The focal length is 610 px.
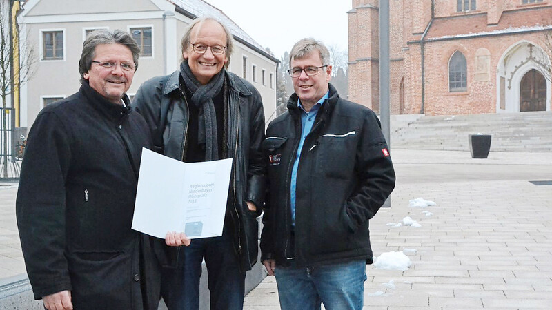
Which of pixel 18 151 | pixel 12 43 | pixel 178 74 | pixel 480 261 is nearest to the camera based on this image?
pixel 178 74

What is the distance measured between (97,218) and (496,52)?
1746 inches

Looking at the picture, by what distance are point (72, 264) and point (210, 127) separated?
3.04 feet

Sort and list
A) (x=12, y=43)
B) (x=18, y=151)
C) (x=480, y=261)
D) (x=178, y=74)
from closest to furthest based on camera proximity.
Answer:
(x=178, y=74) → (x=480, y=261) → (x=12, y=43) → (x=18, y=151)

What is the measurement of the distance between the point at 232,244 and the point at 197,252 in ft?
0.66

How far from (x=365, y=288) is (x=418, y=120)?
119 ft

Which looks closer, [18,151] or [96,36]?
[96,36]

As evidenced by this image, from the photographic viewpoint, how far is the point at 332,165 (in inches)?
119

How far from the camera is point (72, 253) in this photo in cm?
249

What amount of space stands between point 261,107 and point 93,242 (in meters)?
1.23

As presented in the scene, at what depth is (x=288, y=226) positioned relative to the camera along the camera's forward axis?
308 centimetres

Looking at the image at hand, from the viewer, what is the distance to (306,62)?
9.98ft

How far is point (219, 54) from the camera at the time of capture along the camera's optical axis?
305cm

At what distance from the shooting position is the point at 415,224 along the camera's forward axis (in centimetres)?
880

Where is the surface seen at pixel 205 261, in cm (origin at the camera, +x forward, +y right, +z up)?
(321, -37, -56)

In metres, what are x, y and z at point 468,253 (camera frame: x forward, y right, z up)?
(6.89, 2.19, -1.12)

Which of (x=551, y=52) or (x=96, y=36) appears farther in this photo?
(x=551, y=52)

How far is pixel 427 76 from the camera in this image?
1783 inches

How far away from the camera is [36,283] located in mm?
2350

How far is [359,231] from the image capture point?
121 inches

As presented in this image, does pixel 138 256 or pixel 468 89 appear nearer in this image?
pixel 138 256

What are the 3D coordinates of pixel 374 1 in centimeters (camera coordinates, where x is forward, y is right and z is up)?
(5084, 826, 1296)

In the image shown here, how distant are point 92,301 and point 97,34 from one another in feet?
3.75
